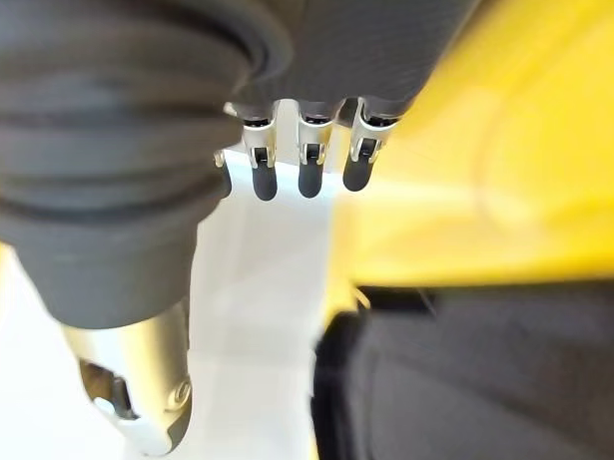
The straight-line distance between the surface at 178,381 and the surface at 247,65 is 8.6 cm.
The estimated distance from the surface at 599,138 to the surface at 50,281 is 25.9 cm.
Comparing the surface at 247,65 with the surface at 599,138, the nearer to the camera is the surface at 247,65.
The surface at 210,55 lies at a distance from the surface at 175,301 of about 5.6 cm.
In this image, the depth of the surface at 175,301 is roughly 7.8 cm.
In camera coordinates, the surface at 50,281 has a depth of 6.3 cm.
